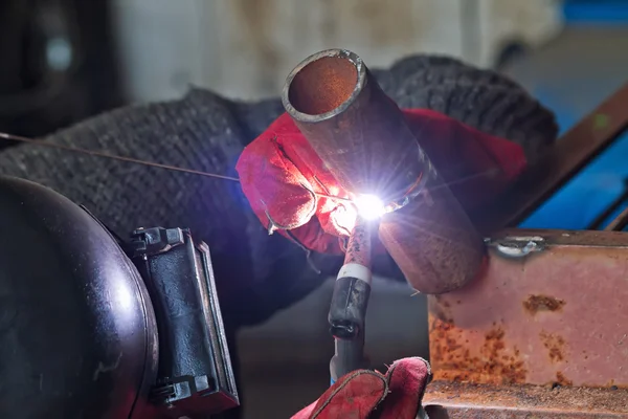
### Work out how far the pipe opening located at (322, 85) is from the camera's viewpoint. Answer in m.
I'd estimate 0.831 m.

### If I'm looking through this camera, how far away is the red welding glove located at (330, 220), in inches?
Roughly 37.5 in from the viewpoint.

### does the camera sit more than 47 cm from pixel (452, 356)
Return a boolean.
True

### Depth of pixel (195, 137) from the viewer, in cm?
Somewhere near 133.9 cm.

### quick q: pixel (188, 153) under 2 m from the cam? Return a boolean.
True

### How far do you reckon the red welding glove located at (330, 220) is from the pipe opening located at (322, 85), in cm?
That's roughly 15.7 cm.

